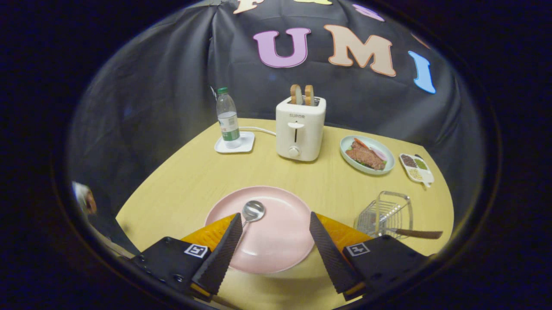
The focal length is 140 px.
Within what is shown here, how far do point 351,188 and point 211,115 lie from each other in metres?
0.885

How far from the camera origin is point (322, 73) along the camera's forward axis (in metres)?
0.519

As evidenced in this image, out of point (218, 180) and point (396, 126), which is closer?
point (218, 180)

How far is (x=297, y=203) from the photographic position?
0.277 m

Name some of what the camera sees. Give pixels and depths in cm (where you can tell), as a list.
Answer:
- white square coaster (236, 145): 47.8 cm
- small white divided dish (416, 168)
- pink plate (276, 254): 19.9 cm
- table (185, 181): 35.4 cm
- white cord (258, 129)
- dark brown handle (417, 234)

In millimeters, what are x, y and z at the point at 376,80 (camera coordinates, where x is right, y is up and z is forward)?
(458, 436, 435)

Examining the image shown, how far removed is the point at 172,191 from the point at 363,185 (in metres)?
0.540

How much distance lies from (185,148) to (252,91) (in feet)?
1.596

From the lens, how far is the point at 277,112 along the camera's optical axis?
34.3 centimetres

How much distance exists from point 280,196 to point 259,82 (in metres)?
0.666

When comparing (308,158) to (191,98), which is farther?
(191,98)

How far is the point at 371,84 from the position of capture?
1.507 feet

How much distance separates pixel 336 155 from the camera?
437 millimetres

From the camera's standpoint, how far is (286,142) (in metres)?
0.382

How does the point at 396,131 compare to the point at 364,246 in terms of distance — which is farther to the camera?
the point at 396,131

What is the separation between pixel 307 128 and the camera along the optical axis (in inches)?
13.20

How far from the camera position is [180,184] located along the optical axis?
34.4 cm

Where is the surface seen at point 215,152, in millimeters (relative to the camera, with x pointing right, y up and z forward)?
(-227, 33, 467)
